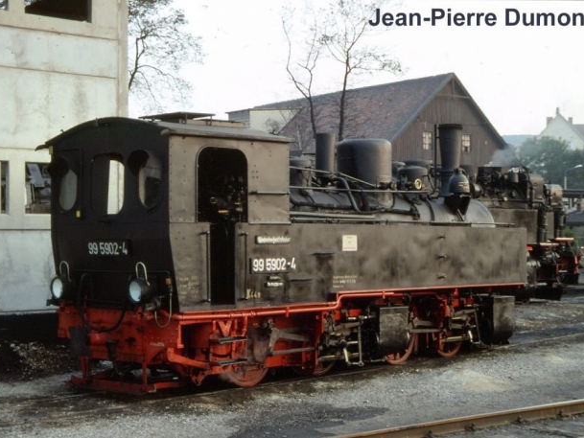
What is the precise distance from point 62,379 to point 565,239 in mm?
16187

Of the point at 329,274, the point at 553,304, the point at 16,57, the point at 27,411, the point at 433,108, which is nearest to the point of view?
the point at 27,411

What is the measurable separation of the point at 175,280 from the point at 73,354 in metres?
1.79

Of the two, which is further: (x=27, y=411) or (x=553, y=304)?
(x=553, y=304)

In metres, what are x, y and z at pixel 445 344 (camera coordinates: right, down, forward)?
(2.35, 1.93, 12.79)

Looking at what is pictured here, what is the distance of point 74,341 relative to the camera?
31.0 feet

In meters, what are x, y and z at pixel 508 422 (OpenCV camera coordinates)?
(2.15, 2.02, 8.28)

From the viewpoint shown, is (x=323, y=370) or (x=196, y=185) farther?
(x=323, y=370)

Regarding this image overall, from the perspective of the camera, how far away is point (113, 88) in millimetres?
13289

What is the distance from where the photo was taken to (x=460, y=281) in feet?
40.1

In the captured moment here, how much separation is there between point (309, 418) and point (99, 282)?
2.95m

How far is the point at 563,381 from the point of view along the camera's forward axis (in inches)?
419

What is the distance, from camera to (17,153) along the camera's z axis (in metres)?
12.3

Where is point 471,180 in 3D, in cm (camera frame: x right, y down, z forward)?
(335, -72, 1560)

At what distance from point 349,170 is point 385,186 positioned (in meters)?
0.56

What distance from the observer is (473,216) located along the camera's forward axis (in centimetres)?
1296

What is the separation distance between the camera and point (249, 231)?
9251 millimetres

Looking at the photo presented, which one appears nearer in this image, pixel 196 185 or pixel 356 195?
pixel 196 185

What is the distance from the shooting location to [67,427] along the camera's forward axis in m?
7.80

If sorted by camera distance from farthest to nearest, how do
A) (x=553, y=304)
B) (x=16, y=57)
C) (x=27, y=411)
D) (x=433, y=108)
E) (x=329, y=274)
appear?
1. (x=433, y=108)
2. (x=553, y=304)
3. (x=16, y=57)
4. (x=329, y=274)
5. (x=27, y=411)

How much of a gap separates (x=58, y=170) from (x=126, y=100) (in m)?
3.50

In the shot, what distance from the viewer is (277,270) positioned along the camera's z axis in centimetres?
956

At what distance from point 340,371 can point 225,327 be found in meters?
2.73
